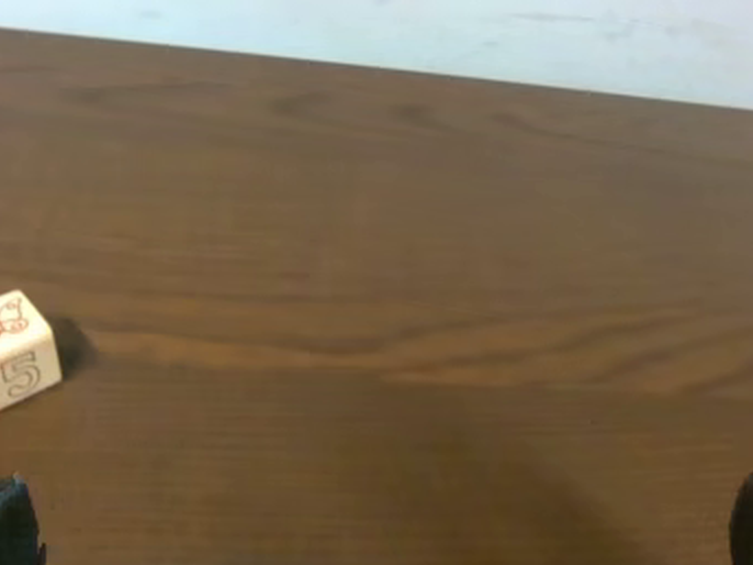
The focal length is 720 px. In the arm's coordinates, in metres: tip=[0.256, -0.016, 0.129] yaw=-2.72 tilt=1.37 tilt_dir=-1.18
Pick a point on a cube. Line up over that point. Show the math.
Cube: pixel (1, 346)
Spot straight below the gripper: below the image
Gap right in the image ≈ -0.124 m
Gap up in the image ≈ 0.136 m
Image right, in the arm's axes = (cos(yaw), sin(yaw)) = (cos(-2.72), sin(-2.72)) = (-0.912, -0.409)
Image up, in the arm's axes = (-sin(yaw), cos(yaw)) = (0.409, -0.912)
Move = gap right · image right + gap up · image up = -0.124 · (-0.912, -0.409) + 0.136 · (0.409, -0.912) = (0.169, -0.073) m
Target = tip + move = (0.256, -0.016) + (0.169, -0.073) = (0.425, -0.089) m
Length of the move = √(0.169² + (-0.073)²) = 0.184 m
Lined up already (within 0.02 m)? 0.184 ≥ 0.02, so no
